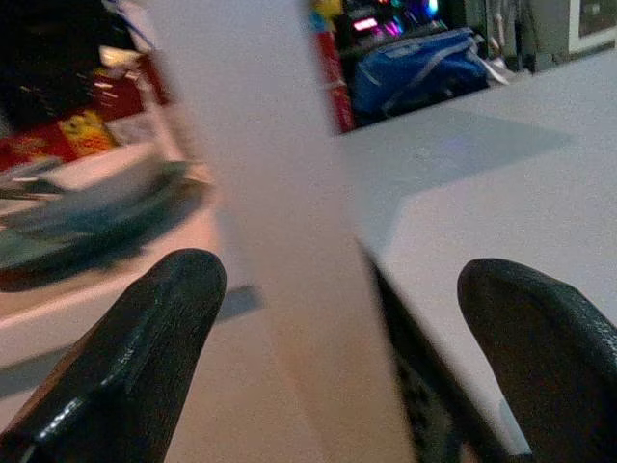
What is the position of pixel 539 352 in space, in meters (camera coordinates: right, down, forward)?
(0.042, 0.023, 0.073)

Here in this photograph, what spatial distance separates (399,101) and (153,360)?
952 mm

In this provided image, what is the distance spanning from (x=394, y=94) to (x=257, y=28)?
724mm

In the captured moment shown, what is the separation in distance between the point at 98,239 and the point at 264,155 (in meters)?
0.162

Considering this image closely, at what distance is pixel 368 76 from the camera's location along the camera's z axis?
924 millimetres

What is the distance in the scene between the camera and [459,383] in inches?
9.67

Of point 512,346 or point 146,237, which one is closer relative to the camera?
point 512,346

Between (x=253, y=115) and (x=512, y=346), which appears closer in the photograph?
(x=512, y=346)

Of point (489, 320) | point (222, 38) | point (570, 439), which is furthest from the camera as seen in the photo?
point (222, 38)

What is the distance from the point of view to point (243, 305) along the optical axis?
333 millimetres

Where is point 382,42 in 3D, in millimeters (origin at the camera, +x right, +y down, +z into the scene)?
(183, -488, 1017)

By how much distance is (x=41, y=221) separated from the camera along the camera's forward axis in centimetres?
29.8

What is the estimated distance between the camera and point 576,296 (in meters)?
0.072

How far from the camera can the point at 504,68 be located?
92.4cm

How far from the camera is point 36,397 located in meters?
0.056

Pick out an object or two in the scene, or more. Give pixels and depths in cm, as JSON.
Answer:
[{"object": "white pillar", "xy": [259, 192], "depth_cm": 29.6}]

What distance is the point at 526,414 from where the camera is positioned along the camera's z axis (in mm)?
77
